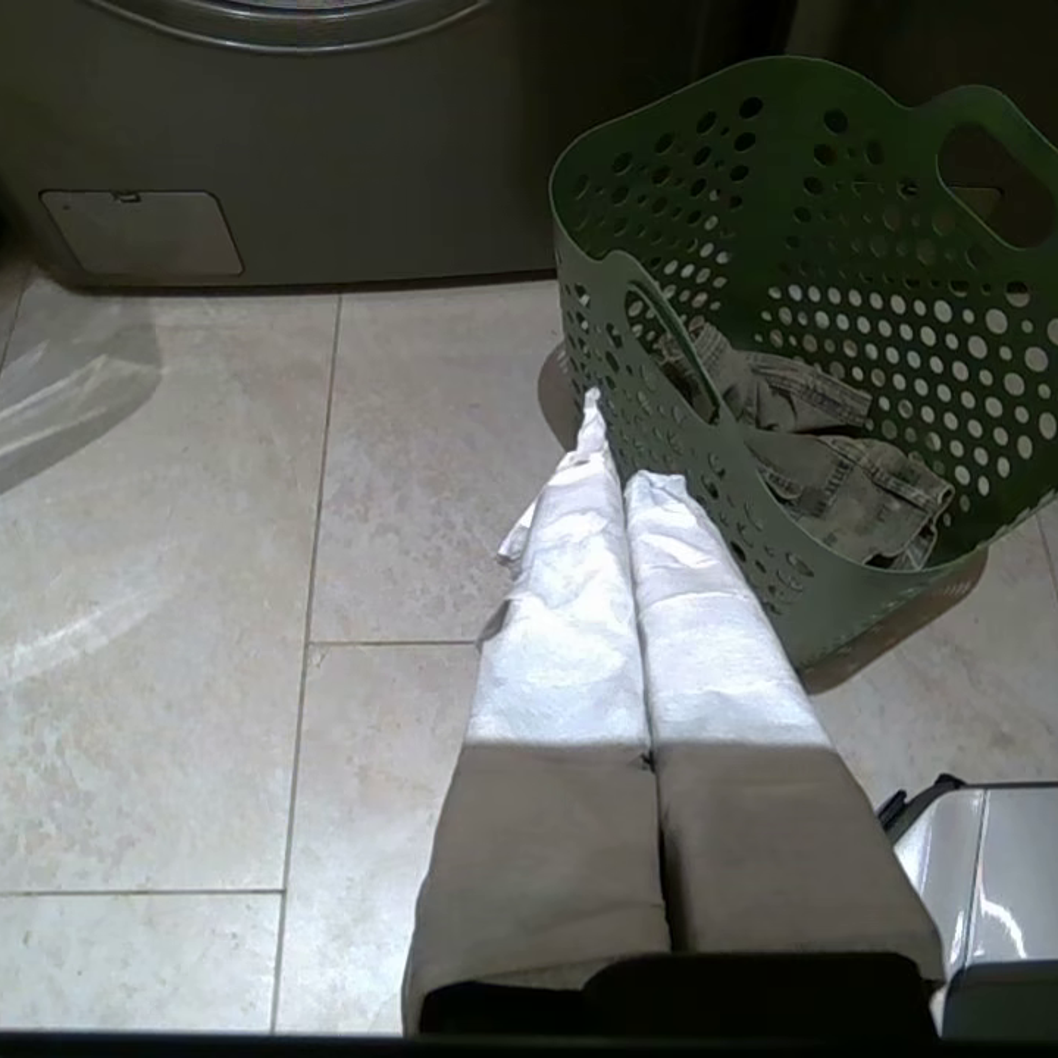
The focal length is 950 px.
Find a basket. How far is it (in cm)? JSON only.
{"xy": [757, 210], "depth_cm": 80.4}
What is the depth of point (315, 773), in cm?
76.7
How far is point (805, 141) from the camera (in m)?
0.736
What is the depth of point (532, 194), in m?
0.879
